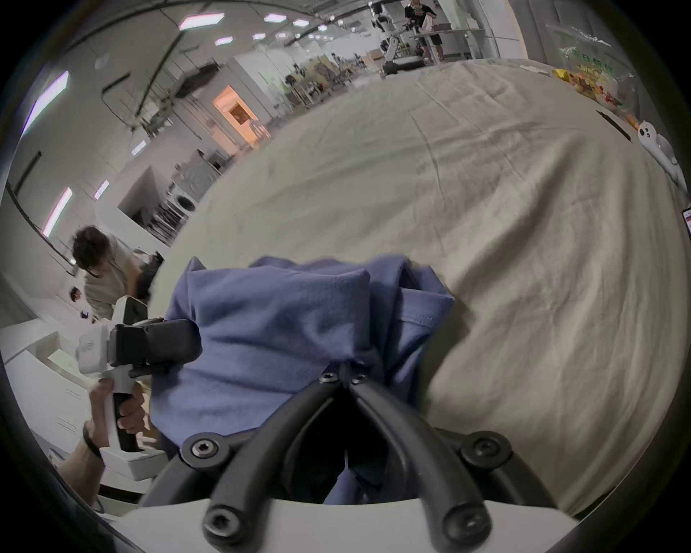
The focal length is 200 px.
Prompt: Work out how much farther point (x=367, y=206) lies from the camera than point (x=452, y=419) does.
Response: about 11 cm

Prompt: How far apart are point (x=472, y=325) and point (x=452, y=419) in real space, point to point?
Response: about 6 cm

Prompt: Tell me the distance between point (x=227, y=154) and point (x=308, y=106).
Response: about 355 cm

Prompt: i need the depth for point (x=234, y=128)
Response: about 498 cm

